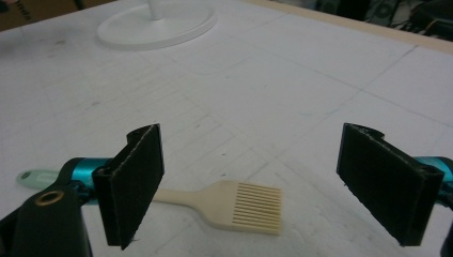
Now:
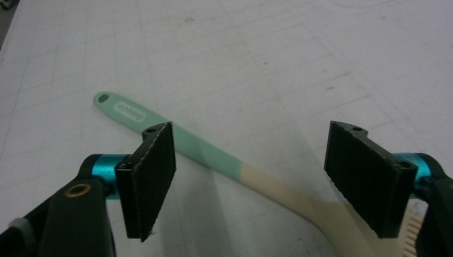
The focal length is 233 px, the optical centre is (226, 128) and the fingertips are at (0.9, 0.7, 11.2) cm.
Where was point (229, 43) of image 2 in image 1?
[128, 113]
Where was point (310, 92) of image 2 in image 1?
[185, 132]
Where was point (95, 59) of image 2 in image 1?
[14, 148]
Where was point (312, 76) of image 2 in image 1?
[186, 121]
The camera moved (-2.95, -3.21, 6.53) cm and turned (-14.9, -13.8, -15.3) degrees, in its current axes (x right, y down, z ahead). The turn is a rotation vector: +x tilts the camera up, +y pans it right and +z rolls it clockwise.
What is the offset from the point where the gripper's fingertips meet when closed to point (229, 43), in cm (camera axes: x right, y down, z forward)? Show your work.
In image 1: (128, 113)
Lens distortion: small
Without the rotation = (128, 113) rotated by (14.9, 13.8, 15.3) degrees = (200, 35)
Shift in x = 200 - 229 = -29 px
Pixels from centre = 200 - 226 = -26 px
Depth = (focal length · move right - pixels from centre · move ahead) / shift = (233 · (-2.95) - (-26) · 6.53) / (-29) = (-687.35 - (-169.78)) / (-29) = -517.57 / (-29) = 17.8 cm
Right of the camera = (x - centre x) · depth / focal length = (229 - 226) · 17.8 / 233 = 0.2 cm
Down from the camera = (y - centre y) · depth / focal length = (43 - 128) · 17.8 / 233 = -6.5 cm
From the fingertips = (right, down, depth) - fingertips = (0.2, -6.5, 17.8) - (0.9, 0.7, 11.2) = (-0.7, -7.2, 6.6) cm
Between the fingers? no
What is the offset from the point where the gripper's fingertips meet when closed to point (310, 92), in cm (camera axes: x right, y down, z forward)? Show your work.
In image 1: (185, 132)
Lens distortion: small
Without the rotation = (185, 132) rotated by (14.9, 13.8, 15.3) degrees = (249, 67)
Shift in x = 249 - 310 = -61 px
Pixels from centre = 249 - 226 = 23 px
Depth = (focal length · move right - pixels from centre · move ahead) / shift = (233 · (-2.95) - 23 · 6.53) / (-61) = (-687.35 - 150.19) / (-61) = -837.54 / (-61) = 13.7 cm
Right of the camera = (x - centre x) · depth / focal length = (310 - 226) · 13.7 / 233 = 4.9 cm
Down from the camera = (y - centre y) · depth / focal length = (92 - 128) · 13.7 / 233 = -2.1 cm
From the fingertips = (right, down, depth) - fingertips = (4.9, -2.1, 13.7) - (0.9, 0.7, 11.2) = (4.0, -2.8, 2.5) cm
Between the fingers? no
